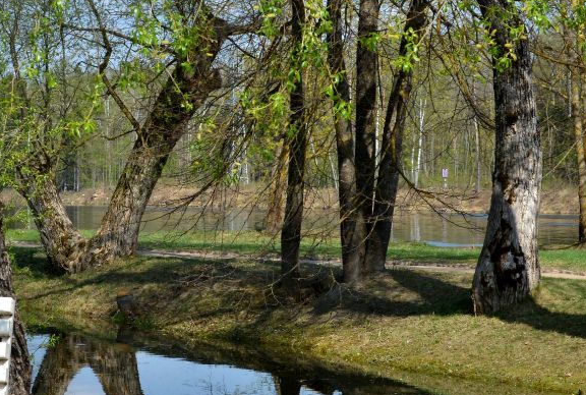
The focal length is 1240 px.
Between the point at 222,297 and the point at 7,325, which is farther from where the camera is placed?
the point at 222,297

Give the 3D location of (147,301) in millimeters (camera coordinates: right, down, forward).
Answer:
(-2613, 1870, 22013)

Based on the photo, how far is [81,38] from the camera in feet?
75.0

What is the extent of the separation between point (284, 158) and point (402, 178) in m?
3.11

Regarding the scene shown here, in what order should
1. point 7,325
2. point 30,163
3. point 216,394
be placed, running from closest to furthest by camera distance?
point 7,325
point 216,394
point 30,163

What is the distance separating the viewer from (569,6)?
29.0 feet

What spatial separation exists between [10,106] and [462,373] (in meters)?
8.96

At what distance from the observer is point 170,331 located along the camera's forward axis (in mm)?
20561

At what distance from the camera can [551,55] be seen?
53.6 ft

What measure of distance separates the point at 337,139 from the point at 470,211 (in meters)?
35.1

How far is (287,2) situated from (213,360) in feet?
26.5

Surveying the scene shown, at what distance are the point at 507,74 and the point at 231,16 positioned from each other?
3664 millimetres

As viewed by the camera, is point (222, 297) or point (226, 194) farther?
point (222, 297)

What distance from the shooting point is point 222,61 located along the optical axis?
711 inches

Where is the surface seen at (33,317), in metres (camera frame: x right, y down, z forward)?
(-4.78, 2.20, 22.40)

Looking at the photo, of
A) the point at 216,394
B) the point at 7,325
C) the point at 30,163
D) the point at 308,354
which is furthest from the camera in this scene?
the point at 30,163

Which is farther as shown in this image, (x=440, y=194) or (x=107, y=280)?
(x=107, y=280)

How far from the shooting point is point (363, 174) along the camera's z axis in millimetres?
18278

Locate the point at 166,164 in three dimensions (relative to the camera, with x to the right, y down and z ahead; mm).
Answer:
(-2135, -561, 20824)

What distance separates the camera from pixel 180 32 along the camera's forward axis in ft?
25.3

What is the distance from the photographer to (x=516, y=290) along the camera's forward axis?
17185mm

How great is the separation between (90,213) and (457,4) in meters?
48.8

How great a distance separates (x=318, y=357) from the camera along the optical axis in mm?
17644
